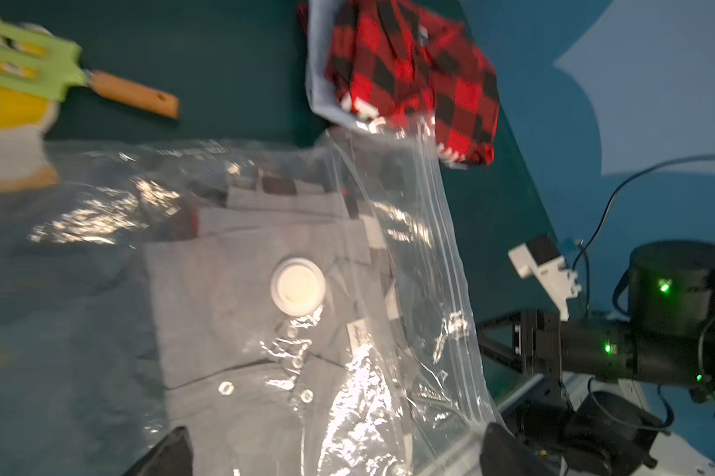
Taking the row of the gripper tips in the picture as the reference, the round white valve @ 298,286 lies above it.
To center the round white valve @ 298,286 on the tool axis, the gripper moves 3.9 centimeters left and 8.0 centimeters down.
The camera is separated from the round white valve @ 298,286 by 29.0 centimeters.
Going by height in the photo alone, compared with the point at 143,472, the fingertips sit higher.
